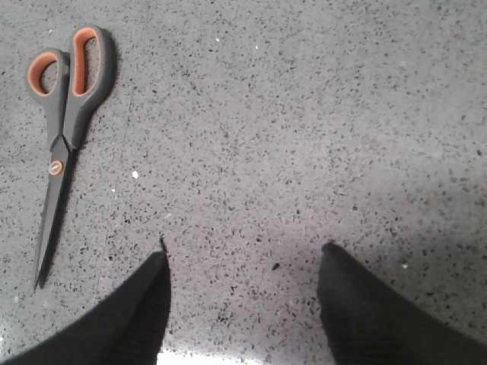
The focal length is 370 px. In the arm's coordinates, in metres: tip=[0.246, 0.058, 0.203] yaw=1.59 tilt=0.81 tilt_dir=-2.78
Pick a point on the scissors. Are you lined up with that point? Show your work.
Scissors: at (67, 129)
Where the gripper would land if it went straight down: (307, 295)
Error right in the picture ≈ -0.160 m
Error up in the picture ≈ 0.123 m
Picture right, in the arm's axes = (cos(yaw), sin(yaw)) = (cos(1.59), sin(1.59)) = (-0.019, 1.000)
Picture up, in the arm's axes = (-sin(yaw), cos(yaw)) = (-1.000, -0.019)
Move = error right * picture right + error up * picture up = -0.160 * (-0.019, 1.000) + 0.123 * (-1.000, -0.019) = (-0.120, -0.162) m
Goal = tip + move = (0.246, 0.058) + (-0.120, -0.162) = (0.126, -0.104) m
Length of the move = sqrt((-0.120)^2 + (-0.162)^2) = 0.202 m
Lined up (within 0.02 m)? 0.202 >= 0.02, so no
